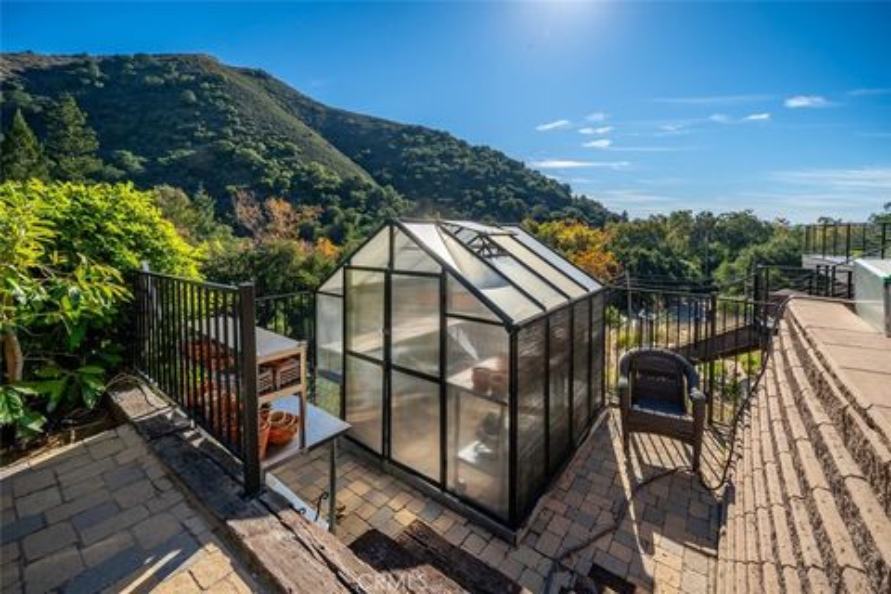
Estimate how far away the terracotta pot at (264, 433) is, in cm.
223.6
